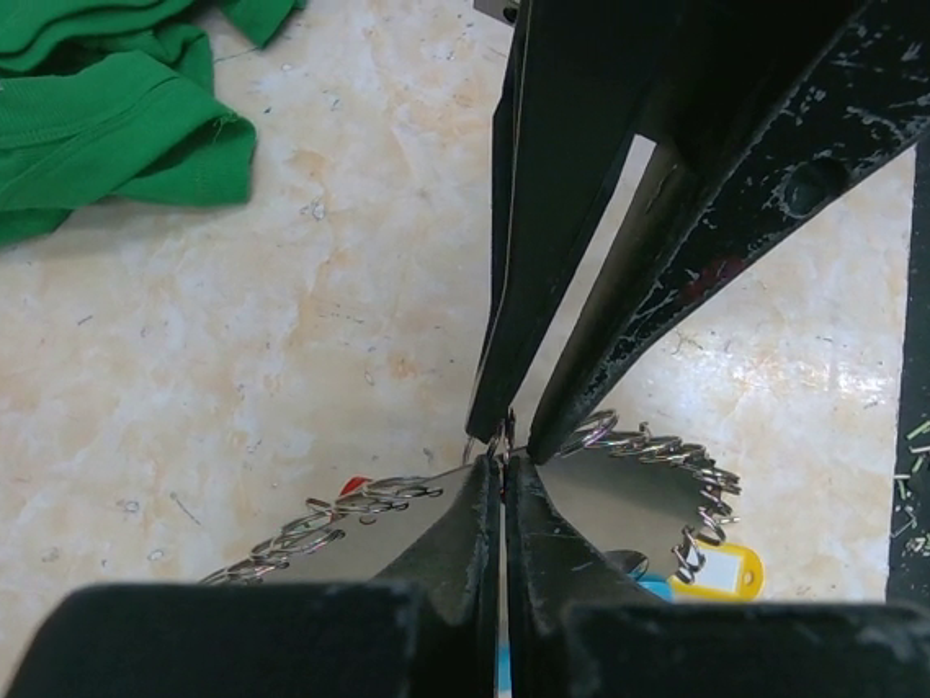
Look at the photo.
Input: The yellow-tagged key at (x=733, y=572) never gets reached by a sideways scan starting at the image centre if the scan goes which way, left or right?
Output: Left.
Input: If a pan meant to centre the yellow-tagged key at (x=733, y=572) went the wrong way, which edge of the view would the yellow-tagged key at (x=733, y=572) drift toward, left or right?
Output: Right.
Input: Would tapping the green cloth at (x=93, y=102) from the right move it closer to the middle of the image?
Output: No.
